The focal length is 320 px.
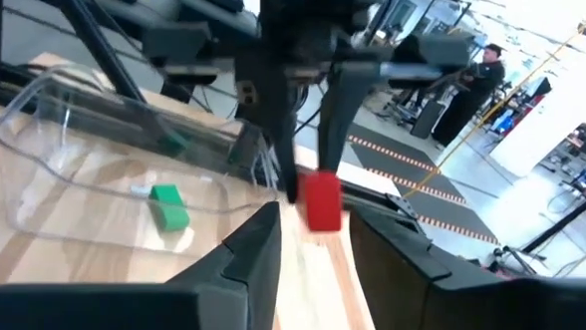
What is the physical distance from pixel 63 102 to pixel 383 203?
577mm

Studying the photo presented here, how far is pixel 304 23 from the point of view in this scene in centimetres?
17.7

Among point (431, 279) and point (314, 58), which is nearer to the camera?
point (431, 279)

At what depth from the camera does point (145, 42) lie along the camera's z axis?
168mm

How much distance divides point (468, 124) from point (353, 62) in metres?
5.23

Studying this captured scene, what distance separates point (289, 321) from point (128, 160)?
0.30 m

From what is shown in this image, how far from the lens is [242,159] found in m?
0.52

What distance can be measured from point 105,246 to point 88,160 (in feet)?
0.45

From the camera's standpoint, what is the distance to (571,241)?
3.27 m

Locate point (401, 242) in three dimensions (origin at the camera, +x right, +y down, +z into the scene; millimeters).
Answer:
(25, 18, 75)

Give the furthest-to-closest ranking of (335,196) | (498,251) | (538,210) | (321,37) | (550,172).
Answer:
(550,172)
(538,210)
(498,251)
(321,37)
(335,196)

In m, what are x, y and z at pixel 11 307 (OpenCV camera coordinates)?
(-0.031, 0.016, 0.035)

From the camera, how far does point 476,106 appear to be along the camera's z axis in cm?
425.6

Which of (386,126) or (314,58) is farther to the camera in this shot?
(386,126)

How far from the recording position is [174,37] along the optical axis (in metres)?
0.17

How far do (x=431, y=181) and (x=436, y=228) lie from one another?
98.0 cm

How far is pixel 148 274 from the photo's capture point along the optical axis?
12.91 inches

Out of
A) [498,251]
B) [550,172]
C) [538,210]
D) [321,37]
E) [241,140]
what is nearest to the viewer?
[321,37]

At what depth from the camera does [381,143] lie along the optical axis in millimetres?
3930

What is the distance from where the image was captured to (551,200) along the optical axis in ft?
14.11

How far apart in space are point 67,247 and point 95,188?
0.279 feet

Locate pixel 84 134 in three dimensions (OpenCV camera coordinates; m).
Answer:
(-0.284, -0.042, 0.433)

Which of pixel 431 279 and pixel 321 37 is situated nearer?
pixel 431 279
